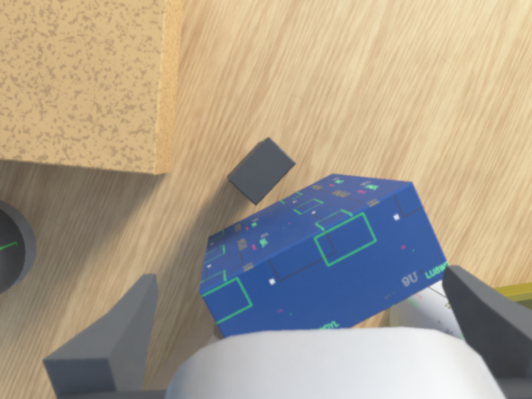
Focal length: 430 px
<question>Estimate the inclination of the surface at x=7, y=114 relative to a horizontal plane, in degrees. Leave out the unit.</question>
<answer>0</answer>
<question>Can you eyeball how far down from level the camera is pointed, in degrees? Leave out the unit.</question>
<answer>82</answer>
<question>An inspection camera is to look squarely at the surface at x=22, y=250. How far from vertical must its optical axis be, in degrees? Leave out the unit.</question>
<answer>89</answer>
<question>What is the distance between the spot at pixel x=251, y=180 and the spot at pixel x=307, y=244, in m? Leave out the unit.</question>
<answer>0.06</answer>
